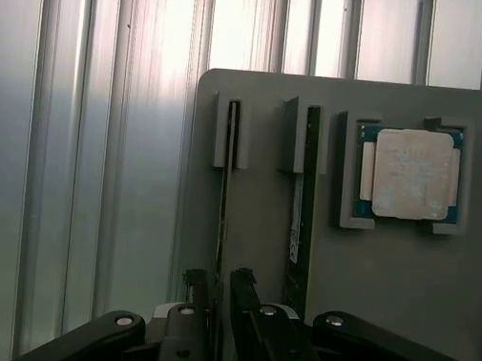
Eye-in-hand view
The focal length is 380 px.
The true width of the square silver processor chip is 4.3 cm.
The square silver processor chip appears at a camera distance of 18.0 cm.
